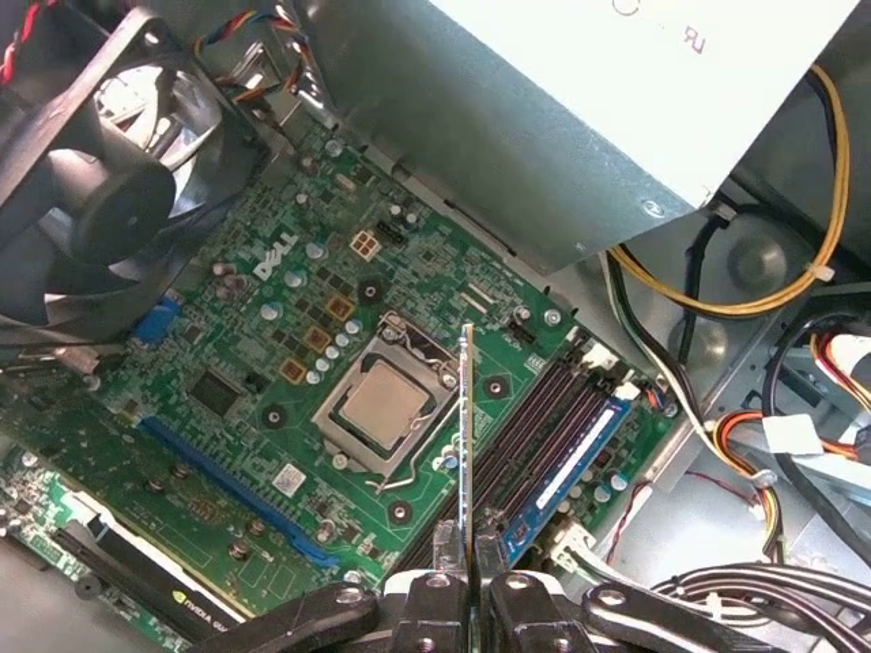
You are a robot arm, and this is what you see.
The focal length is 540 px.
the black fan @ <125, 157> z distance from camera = 148 mm
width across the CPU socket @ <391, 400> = 49 mm
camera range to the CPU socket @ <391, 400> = 254 mm
